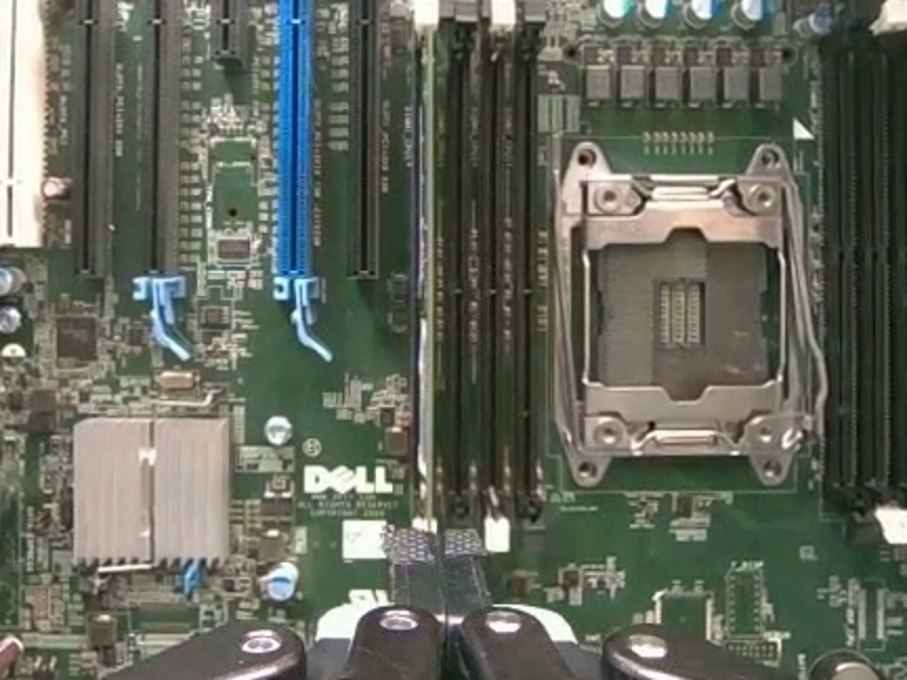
**If a gradient fades the image to black at its top edge, which of the silver heatsink or the ram would be dimmed more?
A) the ram
B) the silver heatsink**
A)

**If the photo were flipped upside down, which of the CPU socket or the silver heatsink would end up nearer the bottom edge?
A) the CPU socket
B) the silver heatsink**
A)

**If the wrist camera rolled 180 degrees about its lens axis, on which side of the silver heatsink would the CPU socket appear, left or right?
A) right
B) left**
B)

**In Hebrew reading order, which of the ram or the silver heatsink would be read last?
A) the silver heatsink
B) the ram**
A)

**With the camera turned upside down around its lens axis, which side of the ram would the CPU socket be on, right or left?
A) right
B) left**
B)

